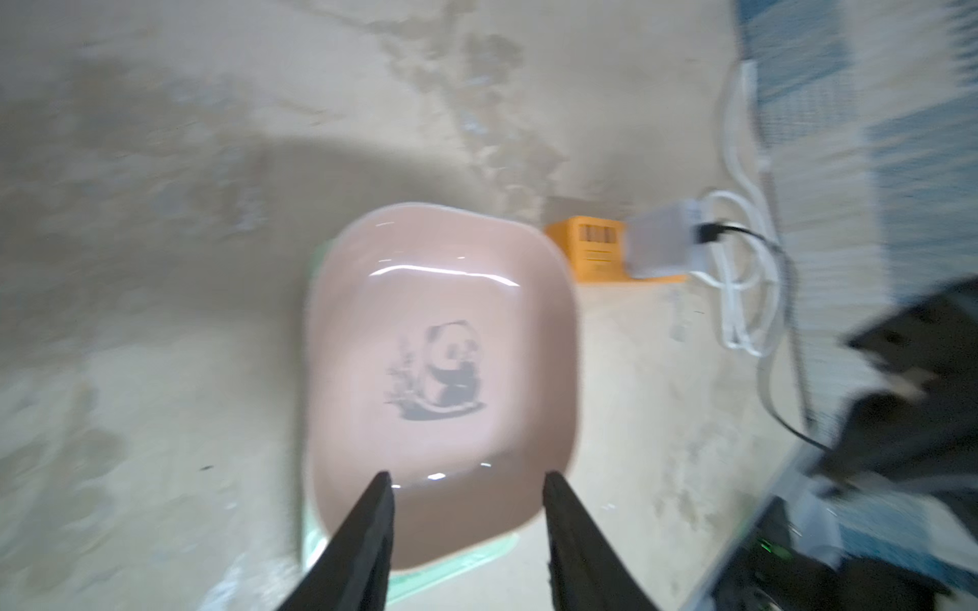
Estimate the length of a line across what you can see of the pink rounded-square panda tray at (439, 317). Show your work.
True size ≈ 21.0 cm
Edge pixels: (438, 581), (444, 206)
Apparent size = √((444 − 438)² + (581 − 206)²) = 375 px
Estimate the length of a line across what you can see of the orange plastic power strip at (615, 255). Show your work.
True size ≈ 4.7 cm
Edge pixels: (615, 221), (615, 282)
Apparent size = 282 − 221 = 61 px
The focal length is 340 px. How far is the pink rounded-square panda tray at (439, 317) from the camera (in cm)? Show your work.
Distance from the camera = focal length × true size / apparent size = 340 × 21.0 / 375 = 19.0 cm
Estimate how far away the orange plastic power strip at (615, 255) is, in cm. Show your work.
Distance from the camera = focal length × true size / apparent size = 340 × 4.7 / 61 = 26.2 cm
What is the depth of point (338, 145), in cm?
19.9
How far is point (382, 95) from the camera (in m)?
0.215
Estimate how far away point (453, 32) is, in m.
0.247
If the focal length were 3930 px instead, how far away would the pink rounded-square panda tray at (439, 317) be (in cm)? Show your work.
Distance from the camera = focal length × true size / apparent size = 3930 × 21.0 / 375 = 220.1 cm
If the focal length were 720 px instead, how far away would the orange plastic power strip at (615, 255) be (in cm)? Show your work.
Distance from the camera = focal length × true size / apparent size = 720 × 4.7 / 61 = 55.5 cm
